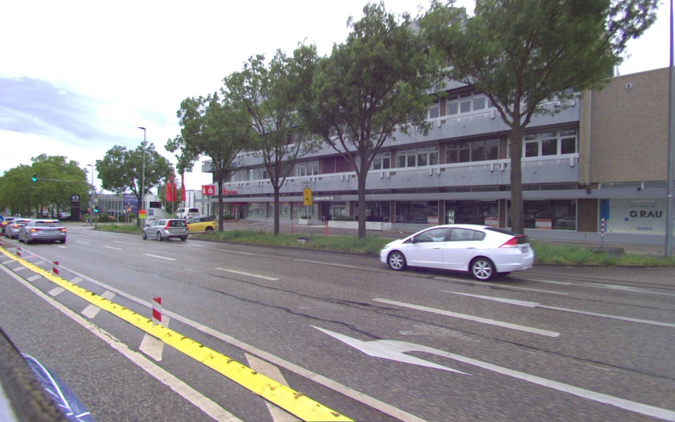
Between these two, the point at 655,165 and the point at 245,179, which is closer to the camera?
the point at 655,165

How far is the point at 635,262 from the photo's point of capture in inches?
422

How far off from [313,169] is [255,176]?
12370 millimetres

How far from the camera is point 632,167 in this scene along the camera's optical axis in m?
21.6

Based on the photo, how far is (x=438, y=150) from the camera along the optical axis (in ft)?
110

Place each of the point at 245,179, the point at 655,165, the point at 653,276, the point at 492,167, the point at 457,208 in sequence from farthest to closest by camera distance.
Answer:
1. the point at 245,179
2. the point at 457,208
3. the point at 492,167
4. the point at 655,165
5. the point at 653,276

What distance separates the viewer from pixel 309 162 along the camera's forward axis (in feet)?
137

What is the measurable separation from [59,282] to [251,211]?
42.6 m

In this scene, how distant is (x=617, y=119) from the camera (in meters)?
22.2

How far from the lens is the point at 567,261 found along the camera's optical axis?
26.0 ft

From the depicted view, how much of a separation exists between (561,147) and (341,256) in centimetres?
1866

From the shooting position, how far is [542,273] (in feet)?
26.0

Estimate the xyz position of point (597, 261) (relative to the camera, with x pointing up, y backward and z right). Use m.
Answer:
(-1.59, -11.00, 8.31)

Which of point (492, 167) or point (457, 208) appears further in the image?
point (457, 208)

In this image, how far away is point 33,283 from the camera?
317 inches

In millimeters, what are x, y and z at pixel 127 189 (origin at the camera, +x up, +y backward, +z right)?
(2077, -36311, -21222)

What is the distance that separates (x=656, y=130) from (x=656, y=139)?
539mm

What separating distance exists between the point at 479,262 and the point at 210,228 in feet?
87.9

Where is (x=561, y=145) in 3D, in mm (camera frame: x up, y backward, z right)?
(5368, -29887, 19501)

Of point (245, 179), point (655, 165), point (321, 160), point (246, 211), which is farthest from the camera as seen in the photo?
point (245, 179)

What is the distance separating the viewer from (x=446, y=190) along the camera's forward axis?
2997 centimetres

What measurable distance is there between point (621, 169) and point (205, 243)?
89.7ft

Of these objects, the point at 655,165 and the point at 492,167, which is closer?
the point at 655,165
